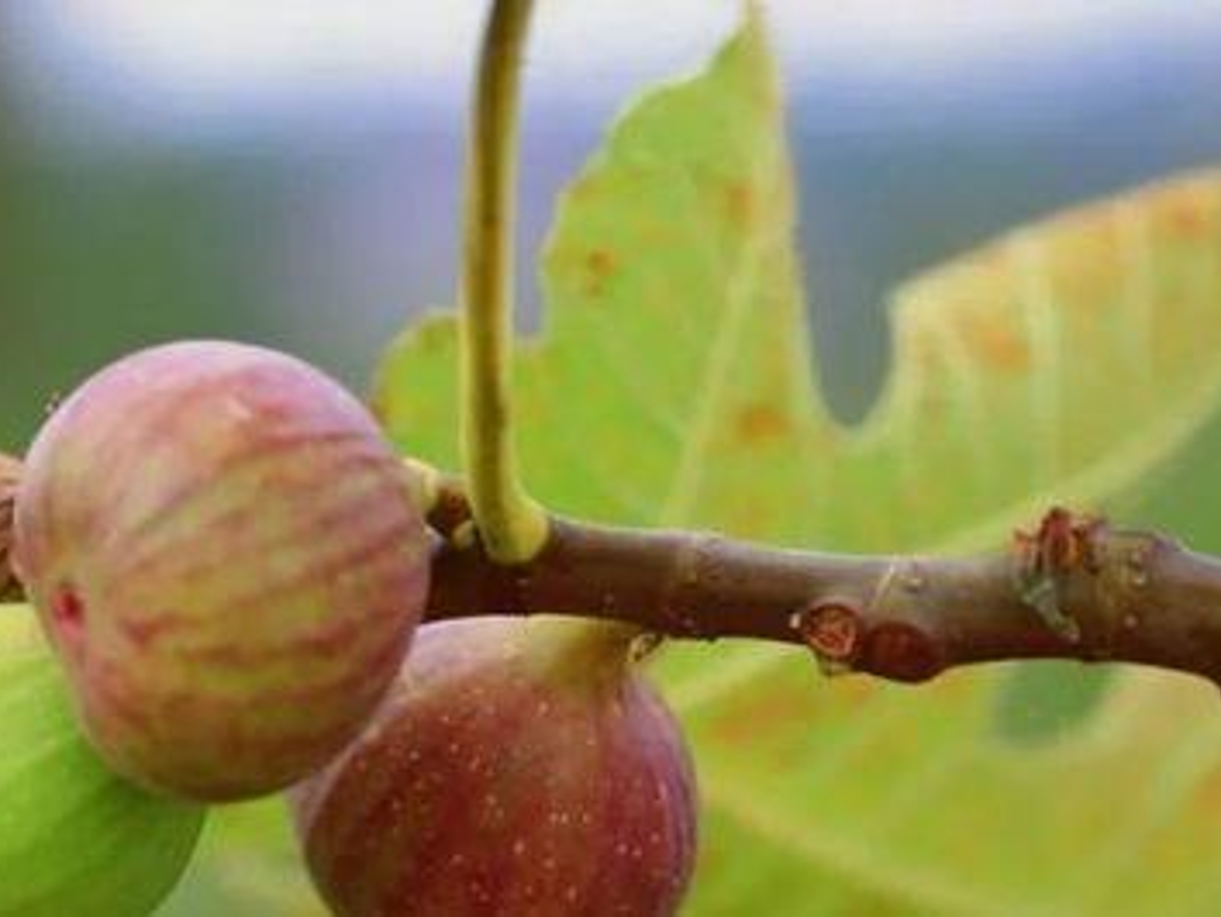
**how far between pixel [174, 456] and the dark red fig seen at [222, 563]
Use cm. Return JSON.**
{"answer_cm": 1.3}

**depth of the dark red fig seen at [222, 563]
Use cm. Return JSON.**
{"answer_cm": 54.6}

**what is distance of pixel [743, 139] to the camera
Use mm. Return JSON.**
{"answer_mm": 707}

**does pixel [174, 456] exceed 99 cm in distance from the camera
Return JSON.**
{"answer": false}

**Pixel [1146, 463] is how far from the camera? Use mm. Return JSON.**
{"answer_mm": 758}

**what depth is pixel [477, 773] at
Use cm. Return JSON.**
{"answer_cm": 59.9}

